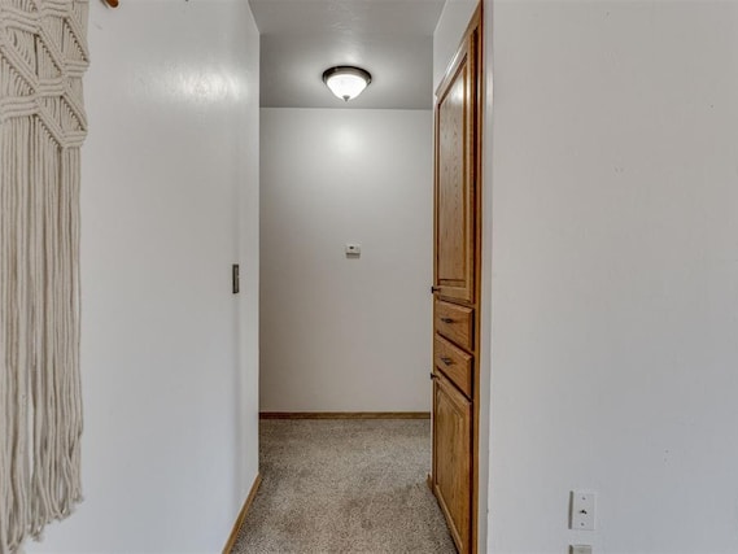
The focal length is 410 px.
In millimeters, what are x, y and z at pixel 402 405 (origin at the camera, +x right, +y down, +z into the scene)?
(254, 985, 3186)

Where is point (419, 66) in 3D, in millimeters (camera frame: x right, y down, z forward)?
(295, -1242, 2456)

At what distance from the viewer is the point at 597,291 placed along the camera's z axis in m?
1.31

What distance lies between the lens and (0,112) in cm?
51

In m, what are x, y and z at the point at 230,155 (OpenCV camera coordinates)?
(-0.55, -0.48, 1.61)

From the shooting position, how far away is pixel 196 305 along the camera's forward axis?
50.7 inches

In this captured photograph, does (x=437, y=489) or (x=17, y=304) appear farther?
(x=437, y=489)

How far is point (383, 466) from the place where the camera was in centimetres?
235

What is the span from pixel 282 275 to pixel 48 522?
257 cm

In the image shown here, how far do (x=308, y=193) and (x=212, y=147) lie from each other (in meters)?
1.74

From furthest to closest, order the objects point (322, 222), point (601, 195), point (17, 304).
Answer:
point (322, 222), point (601, 195), point (17, 304)

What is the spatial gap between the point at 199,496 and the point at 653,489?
4.66 feet

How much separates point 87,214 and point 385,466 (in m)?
2.09

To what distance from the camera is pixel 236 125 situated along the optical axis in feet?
5.57

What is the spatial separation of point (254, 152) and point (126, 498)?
5.23 ft

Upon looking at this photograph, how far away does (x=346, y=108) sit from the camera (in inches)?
124

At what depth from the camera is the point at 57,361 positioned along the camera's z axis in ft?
2.04

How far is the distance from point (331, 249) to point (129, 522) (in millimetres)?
2409

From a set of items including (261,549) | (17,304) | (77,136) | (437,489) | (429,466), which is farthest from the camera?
(429,466)

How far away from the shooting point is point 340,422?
10.0 ft

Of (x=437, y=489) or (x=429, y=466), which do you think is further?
(x=429, y=466)

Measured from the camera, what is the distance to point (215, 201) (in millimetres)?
1451

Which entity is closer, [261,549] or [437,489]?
[261,549]
